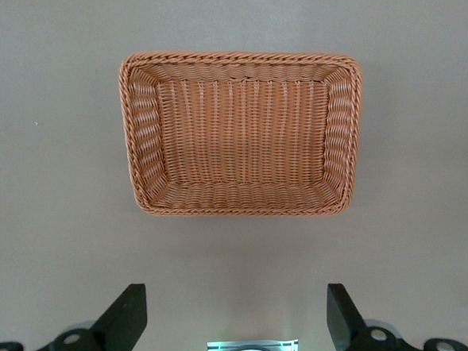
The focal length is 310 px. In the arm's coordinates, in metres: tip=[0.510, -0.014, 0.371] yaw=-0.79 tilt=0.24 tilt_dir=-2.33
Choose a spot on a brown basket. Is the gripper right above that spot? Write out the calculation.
Brown basket: at (238, 58)
Spot straight below the gripper: (248, 139)
Error right in the picture ≈ -0.008 m
Error up in the picture ≈ 0.125 m
Picture right, in the arm's axes = (cos(yaw), sin(yaw)) = (cos(-0.79), sin(-0.79)) = (0.704, -0.710)
Picture up, in the arm's axes = (-sin(yaw), cos(yaw)) = (0.710, 0.704)
Move = error right * picture right + error up * picture up = -0.008 * (0.704, -0.710) + 0.125 * (0.710, 0.704) = (0.083, 0.094) m
Goal = tip + move = (0.510, -0.014) + (0.083, 0.094) = (0.593, 0.080) m
Length of the move = sqrt(0.083^2 + 0.094^2) = 0.125 m
Lined up (within 0.02 m)? 0.125 >= 0.02, so no
